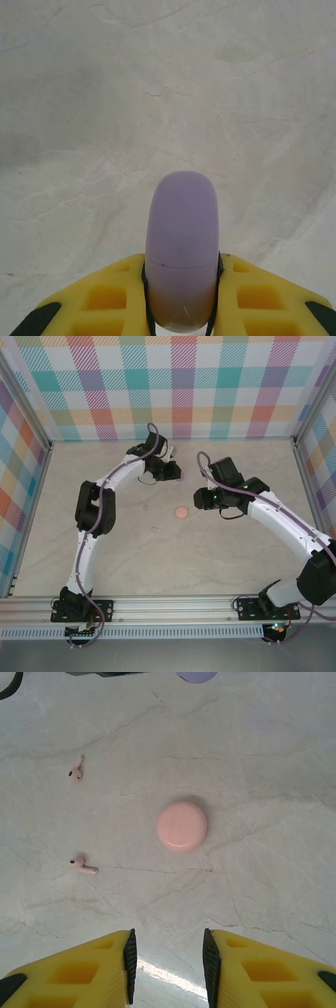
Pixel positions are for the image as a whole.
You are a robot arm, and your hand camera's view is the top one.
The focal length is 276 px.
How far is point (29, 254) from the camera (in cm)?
13.0
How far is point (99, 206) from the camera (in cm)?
14.8
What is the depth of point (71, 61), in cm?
13.8
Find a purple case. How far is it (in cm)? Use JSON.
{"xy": [182, 252], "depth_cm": 6.7}
